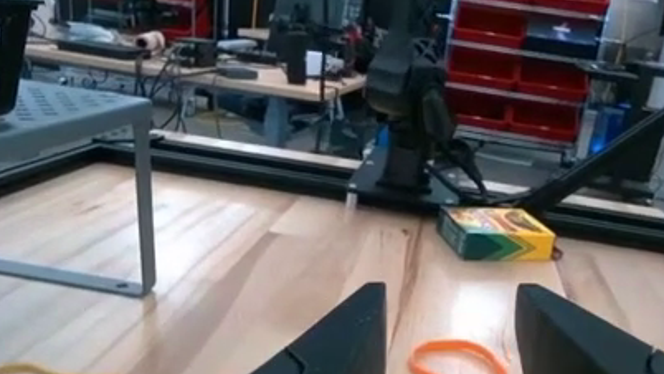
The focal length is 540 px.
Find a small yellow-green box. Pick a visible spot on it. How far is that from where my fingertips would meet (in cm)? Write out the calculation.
Where the fingertips would meet: pixel (455, 312), depth ≈ 11.0 cm
Small yellow-green box: pixel (491, 232), depth ≈ 50.6 cm
Forward = object depth - fingertip depth = 50.6 - 11.0 = 39.6 cm
Right of the fingertips ≈ 7.1 cm
Down from the fingertips ≈ -0.6 cm
Straight-line distance = √(forward² + right² + down²) = √(39.6² + 7.1² + (-0.6)²) = 40.2 cm
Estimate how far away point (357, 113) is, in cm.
261.0
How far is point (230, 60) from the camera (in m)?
2.173
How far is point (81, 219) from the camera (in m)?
0.476
